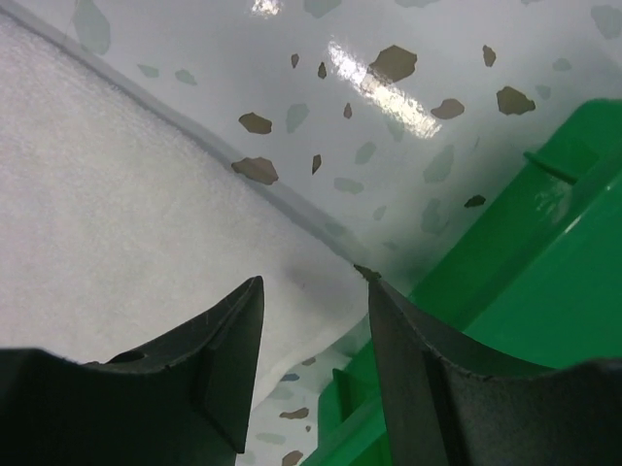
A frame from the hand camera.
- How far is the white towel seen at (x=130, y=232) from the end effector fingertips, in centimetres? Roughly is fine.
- approx 10 cm
